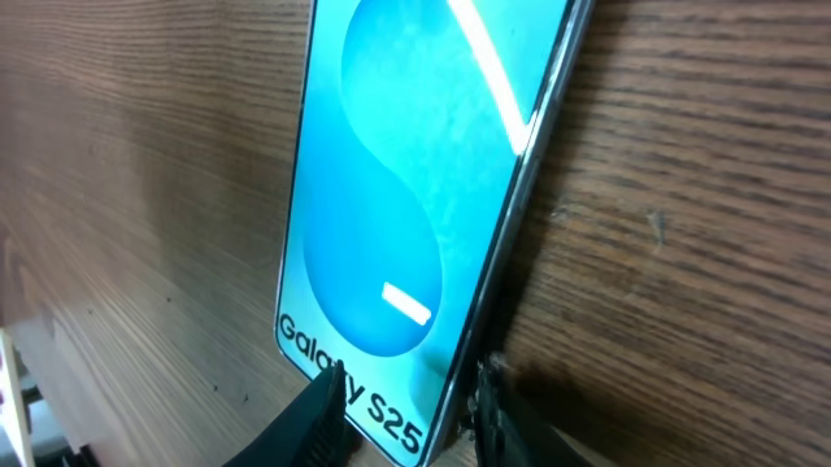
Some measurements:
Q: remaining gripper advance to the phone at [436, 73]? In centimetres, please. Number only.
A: 2.0
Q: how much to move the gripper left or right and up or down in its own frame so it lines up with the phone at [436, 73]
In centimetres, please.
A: 0.5 right, then 6.5 up
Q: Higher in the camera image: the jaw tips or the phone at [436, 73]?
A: the phone at [436, 73]
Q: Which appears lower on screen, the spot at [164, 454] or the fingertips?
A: the spot at [164, 454]
